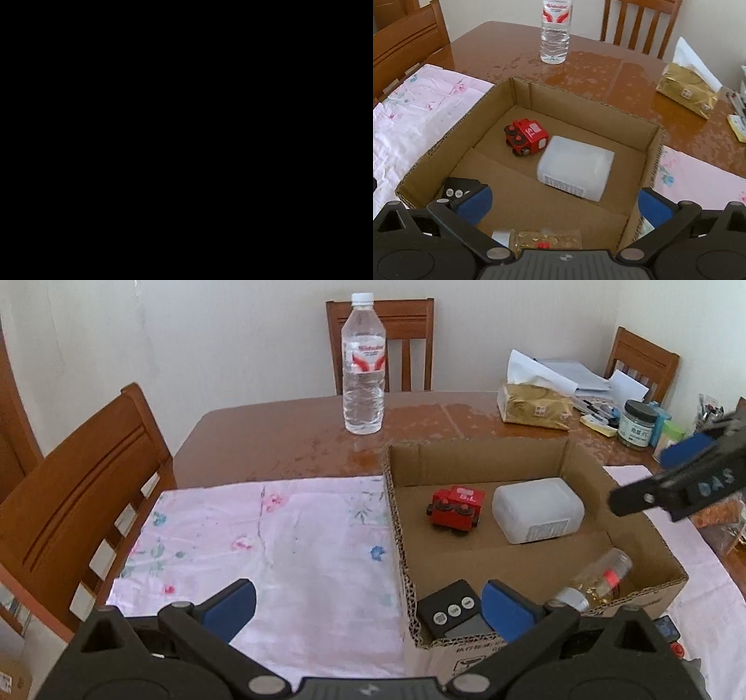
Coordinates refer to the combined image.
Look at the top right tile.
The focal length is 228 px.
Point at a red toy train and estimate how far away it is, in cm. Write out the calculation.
Location: (527, 138)
Edge pixels: (505, 141), (546, 132)
Apparent span = √((546 - 505)² + (141 - 132)²) = 42 px
Physical span ≈ 6.1 cm
Distance = focal length · physical span / apparent span = 228 · 6.1 / 42 = 33.1 cm
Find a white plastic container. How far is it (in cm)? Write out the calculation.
Location: (577, 170)
Edge pixels: (541, 155), (608, 178)
Apparent span = √((608 - 541)² + (178 - 155)²) = 71 px
Physical span ≈ 8.4 cm
Distance = focal length · physical span / apparent span = 228 · 8.4 / 71 = 27.0 cm
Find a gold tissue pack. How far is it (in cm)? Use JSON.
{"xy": [689, 90], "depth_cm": 40.4}
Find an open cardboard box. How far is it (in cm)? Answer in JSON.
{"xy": [589, 115], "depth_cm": 33.6}
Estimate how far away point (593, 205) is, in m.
0.270
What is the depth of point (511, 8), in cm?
128.0
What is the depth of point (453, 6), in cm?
140.2
